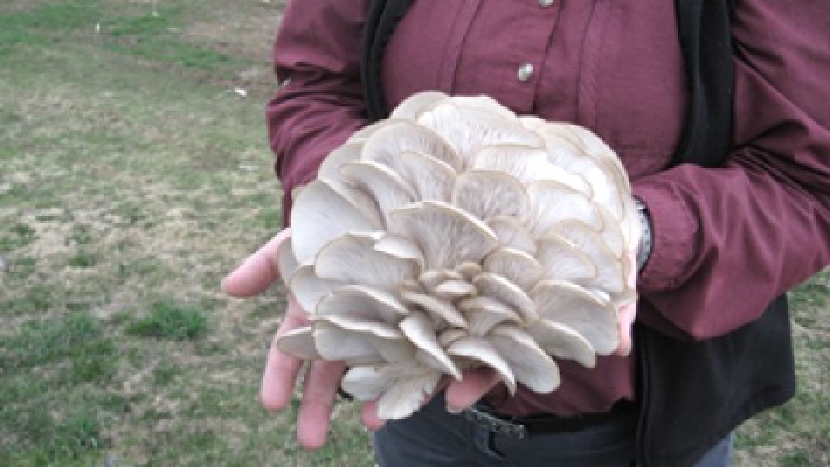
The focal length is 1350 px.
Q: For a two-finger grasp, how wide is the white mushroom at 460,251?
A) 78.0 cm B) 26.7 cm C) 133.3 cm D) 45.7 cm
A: B
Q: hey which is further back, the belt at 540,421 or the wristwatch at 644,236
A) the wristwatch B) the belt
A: B
